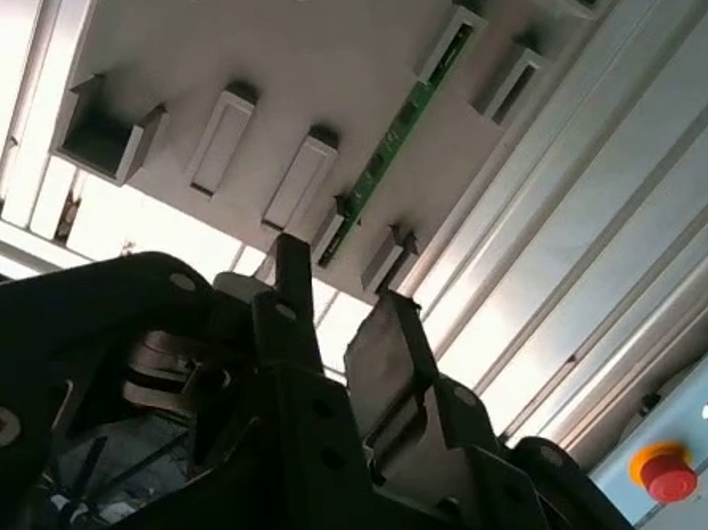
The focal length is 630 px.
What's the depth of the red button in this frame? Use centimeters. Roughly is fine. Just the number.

37

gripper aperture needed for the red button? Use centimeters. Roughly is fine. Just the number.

3

